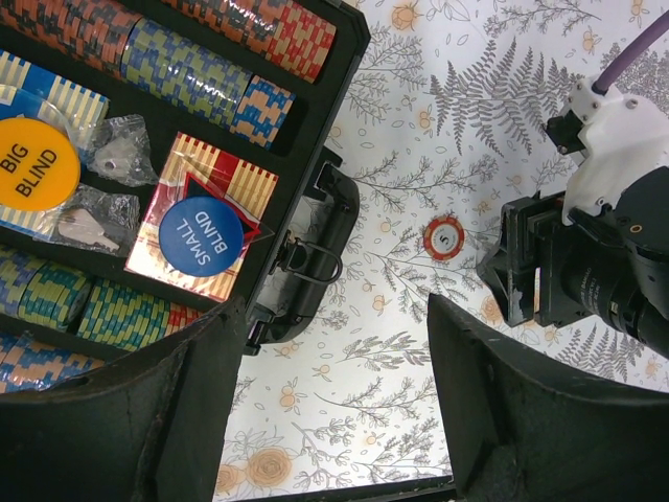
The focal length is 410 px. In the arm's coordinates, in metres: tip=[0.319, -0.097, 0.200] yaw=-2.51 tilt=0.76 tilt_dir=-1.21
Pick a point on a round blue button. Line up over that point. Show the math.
Round blue button: at (201, 234)
Where the gripper would land: (286, 253)
Gap right in the picture ≈ -0.053 m
Gap up in the picture ≈ 0.017 m
Picture right, in the arm's axes = (cos(yaw), sin(yaw)) = (cos(-2.51), sin(-2.51)) = (-0.807, -0.590)
Picture up, in the arm's axes = (-sin(yaw), cos(yaw)) = (0.590, -0.807)
Move = gap right × picture right + gap up × picture up = -0.053 × (-0.807, -0.590) + 0.017 × (0.590, -0.807) = (0.053, 0.018) m
New position = tip + move = (0.319, -0.097) + (0.053, 0.018) = (0.372, -0.079) m
Length of the move = √(0.053² + 0.018²) = 0.056 m
Lined up before the move (within 0.02 m)? 0.056 ≥ 0.02, so no
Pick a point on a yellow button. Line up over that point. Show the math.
Yellow button: at (40, 167)
Where the gripper would land: (286, 253)
Gap right in the picture ≈ -0.134 m
Gap up in the picture ≈ 0.055 m
Picture right, in the arm's axes = (cos(yaw), sin(yaw)) = (cos(-2.51), sin(-2.51)) = (-0.807, -0.590)
Picture up, in the arm's axes = (-sin(yaw), cos(yaw)) = (0.590, -0.807)
Move = gap right × picture right + gap up × picture up = -0.134 × (-0.807, -0.590) + 0.055 × (0.590, -0.807) = (0.141, 0.035) m
New position = tip + move = (0.319, -0.097) + (0.141, 0.035) = (0.460, -0.062) m
Length of the move = √(0.141² + 0.035²) = 0.145 m
Lined up before the move (within 0.02 m)? 0.145 ≥ 0.02, so no
